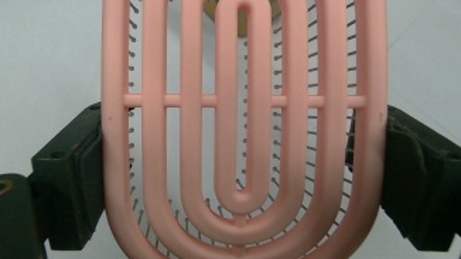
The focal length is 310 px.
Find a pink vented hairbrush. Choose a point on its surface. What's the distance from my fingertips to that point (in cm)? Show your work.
Where the fingertips would meet: at (237, 126), depth ≈ 11.2 cm
Pink vented hairbrush: at (239, 200), depth ≈ 7.3 cm
Ahead = object depth − fingertip depth = 7.3 − 11.2 = -3.9 cm
Right of the fingertips ≈ -0.2 cm
Down from the fingertips ≈ 1.5 cm
Distance = √(ahead² + right² + down²) = √((-3.9)² + (-0.2)² + 1.5²) = 4.2 cm
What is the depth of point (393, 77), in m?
0.237
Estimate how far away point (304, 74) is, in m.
0.074
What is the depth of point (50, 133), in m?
0.185
